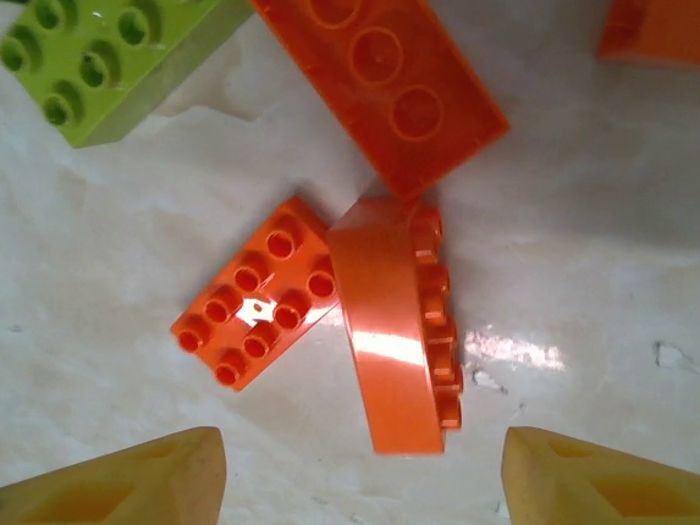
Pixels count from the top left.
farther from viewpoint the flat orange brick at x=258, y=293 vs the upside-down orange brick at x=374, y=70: the flat orange brick
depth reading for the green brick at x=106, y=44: 119 mm
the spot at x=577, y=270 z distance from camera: 130 mm
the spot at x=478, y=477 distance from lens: 163 mm
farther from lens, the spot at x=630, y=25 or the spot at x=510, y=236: the spot at x=510, y=236
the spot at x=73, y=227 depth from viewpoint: 166 mm
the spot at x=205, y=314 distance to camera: 148 mm
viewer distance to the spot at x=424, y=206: 131 mm
